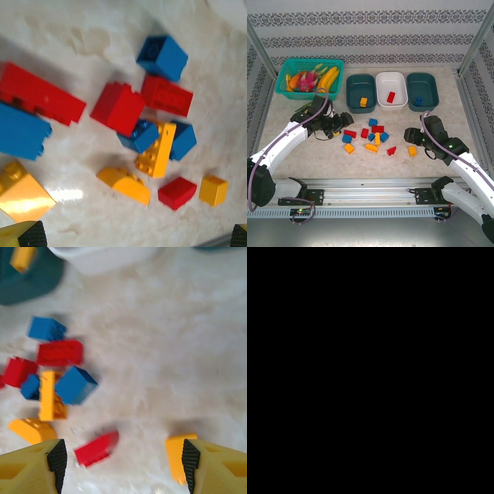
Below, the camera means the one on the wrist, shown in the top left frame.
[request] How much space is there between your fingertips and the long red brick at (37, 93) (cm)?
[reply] It's 12.6 centimetres.
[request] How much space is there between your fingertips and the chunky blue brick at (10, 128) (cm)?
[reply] It's 12.2 centimetres.
